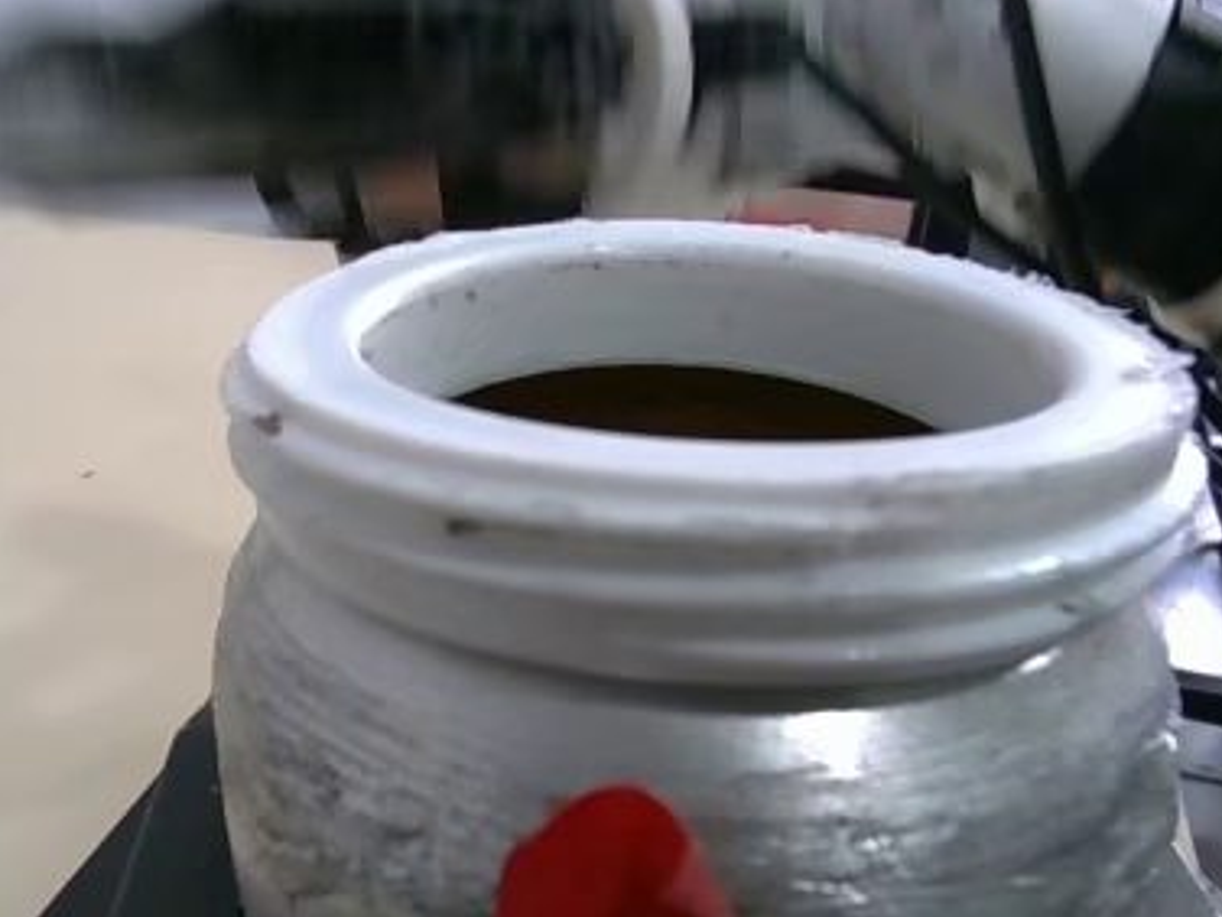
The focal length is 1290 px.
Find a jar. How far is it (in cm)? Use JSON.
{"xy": [875, 658], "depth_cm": 5.4}
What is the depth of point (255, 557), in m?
0.062
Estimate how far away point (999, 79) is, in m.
0.252
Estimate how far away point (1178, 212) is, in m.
0.263
